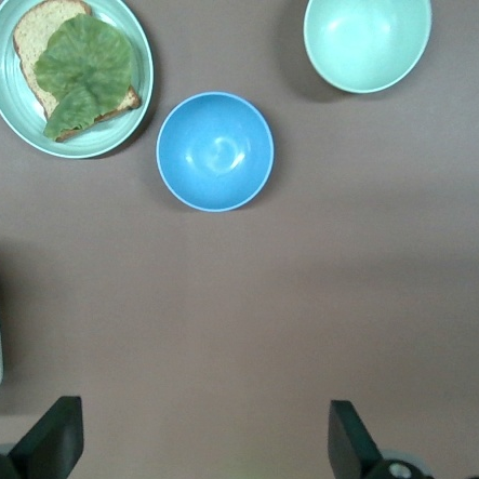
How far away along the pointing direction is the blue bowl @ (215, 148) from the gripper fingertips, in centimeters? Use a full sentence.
The remaining forward travel before the fingers are even with the blue bowl @ (215, 148) is 37.4 cm.
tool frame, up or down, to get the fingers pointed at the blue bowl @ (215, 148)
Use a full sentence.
For pointing at the blue bowl @ (215, 148), the required vertical shift in the gripper's frame is up.
